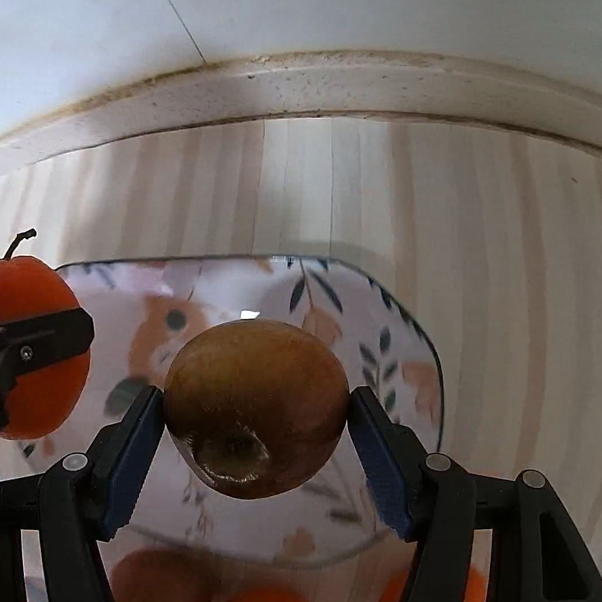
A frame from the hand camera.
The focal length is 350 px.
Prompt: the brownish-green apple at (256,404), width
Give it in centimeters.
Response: Close to 5.5cm.

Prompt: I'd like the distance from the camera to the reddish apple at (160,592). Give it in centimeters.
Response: About 13.7cm from the camera.

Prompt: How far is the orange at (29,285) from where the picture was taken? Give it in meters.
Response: 0.121m.

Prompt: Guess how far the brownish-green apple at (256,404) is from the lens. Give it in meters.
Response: It's roughly 0.087m from the lens.

